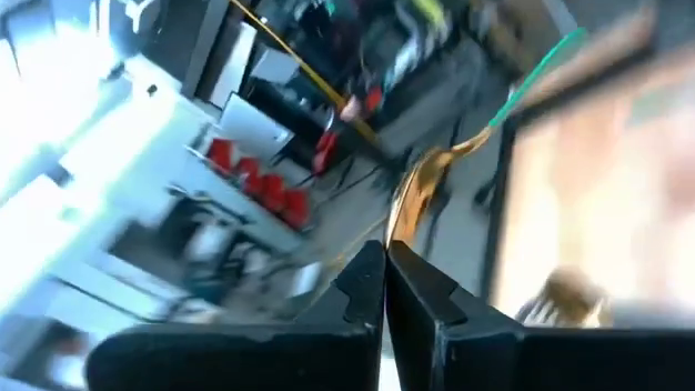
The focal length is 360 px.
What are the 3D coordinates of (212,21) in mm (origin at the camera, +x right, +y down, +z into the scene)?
(-1431, -1842, 3805)

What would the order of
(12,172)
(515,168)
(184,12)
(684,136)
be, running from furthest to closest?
(184,12), (12,172), (515,168), (684,136)

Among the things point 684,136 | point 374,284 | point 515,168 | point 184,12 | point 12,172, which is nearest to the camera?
point 374,284

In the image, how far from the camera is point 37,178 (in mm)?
3348

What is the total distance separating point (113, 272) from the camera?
11.152 feet

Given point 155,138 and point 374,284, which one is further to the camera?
point 155,138

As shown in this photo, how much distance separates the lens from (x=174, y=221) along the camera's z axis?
3.776 m

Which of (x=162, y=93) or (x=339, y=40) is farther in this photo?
(x=162, y=93)

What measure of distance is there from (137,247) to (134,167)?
84.2 cm

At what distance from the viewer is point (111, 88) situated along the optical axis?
3.852m

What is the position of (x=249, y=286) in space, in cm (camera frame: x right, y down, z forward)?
(-108.6, 100.1, 396.0)

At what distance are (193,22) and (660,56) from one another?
424.3 centimetres

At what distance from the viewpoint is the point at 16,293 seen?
121.34 inches

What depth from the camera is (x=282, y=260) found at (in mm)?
4242

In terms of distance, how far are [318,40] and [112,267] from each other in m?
2.955

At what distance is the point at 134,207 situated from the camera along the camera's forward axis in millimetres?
3639

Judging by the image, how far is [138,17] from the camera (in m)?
3.323

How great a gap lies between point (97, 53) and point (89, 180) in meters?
1.253

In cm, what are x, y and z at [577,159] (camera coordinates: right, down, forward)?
(41.2, -6.4, 63.6)

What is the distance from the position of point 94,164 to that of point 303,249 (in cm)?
237.3

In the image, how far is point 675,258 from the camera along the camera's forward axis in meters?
0.417

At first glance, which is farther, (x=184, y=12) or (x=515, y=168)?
(x=184, y=12)

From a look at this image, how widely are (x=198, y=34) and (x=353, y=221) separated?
263.1cm
